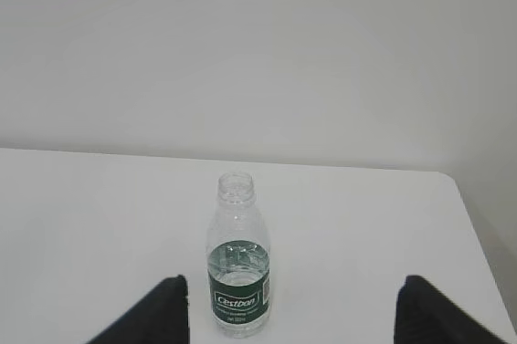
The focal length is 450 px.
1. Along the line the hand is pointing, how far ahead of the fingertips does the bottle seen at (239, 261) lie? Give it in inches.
9.1 in
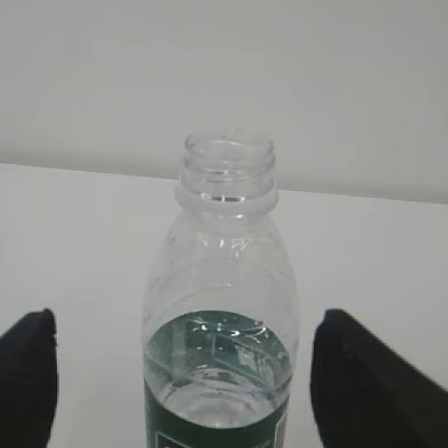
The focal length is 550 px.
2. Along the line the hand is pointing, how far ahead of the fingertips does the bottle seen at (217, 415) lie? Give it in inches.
1.6 in
